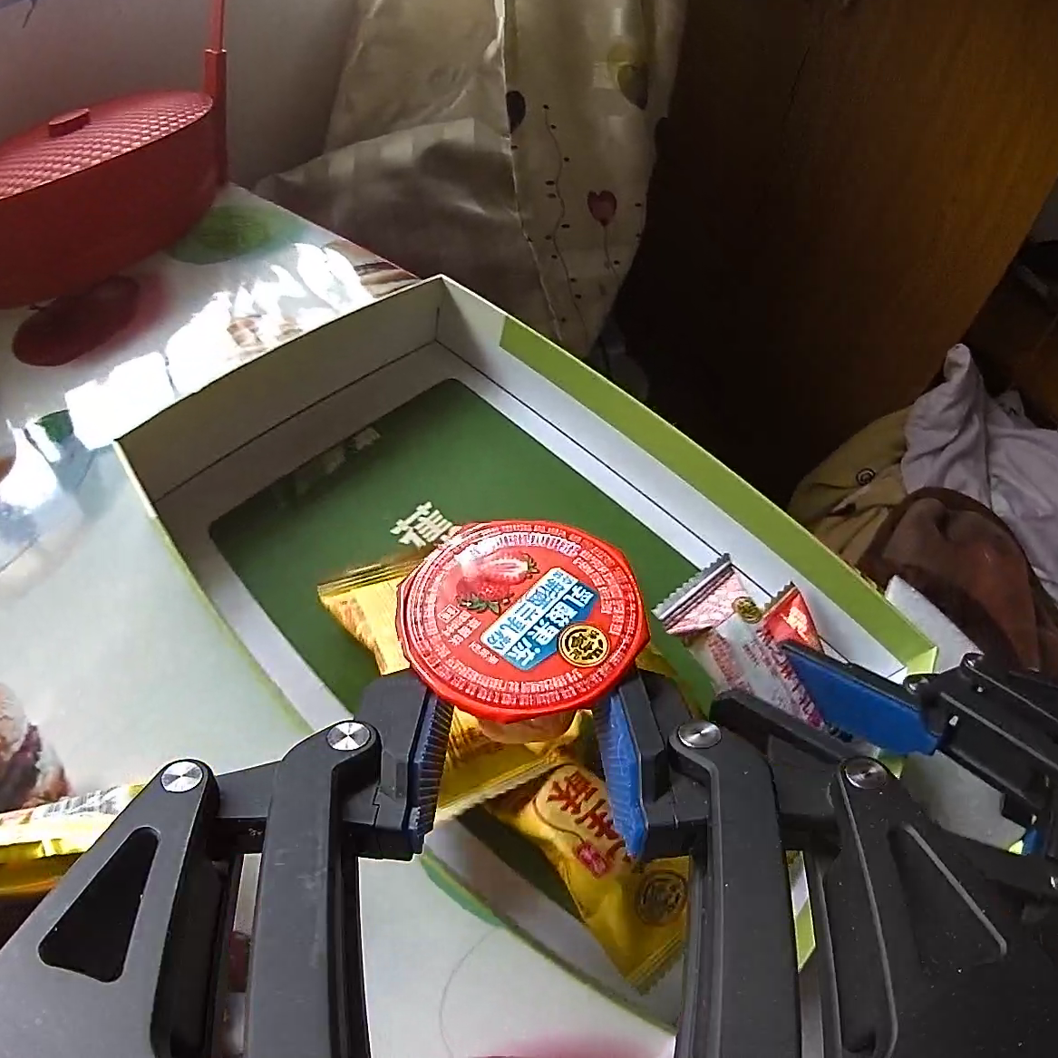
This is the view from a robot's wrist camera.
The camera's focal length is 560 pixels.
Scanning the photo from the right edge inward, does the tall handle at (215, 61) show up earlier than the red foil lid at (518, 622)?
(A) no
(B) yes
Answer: (A) no
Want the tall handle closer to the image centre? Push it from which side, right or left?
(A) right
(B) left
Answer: (B) left
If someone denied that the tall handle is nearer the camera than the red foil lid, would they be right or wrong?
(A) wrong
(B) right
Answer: (B) right
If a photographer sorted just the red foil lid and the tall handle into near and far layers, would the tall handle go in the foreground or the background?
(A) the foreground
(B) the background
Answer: (B) the background
